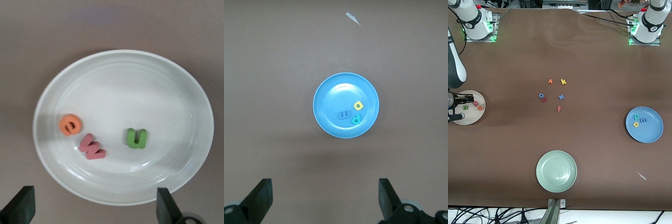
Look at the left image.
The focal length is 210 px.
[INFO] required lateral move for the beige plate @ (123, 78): right
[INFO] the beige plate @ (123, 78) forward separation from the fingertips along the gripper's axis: 6.9 cm
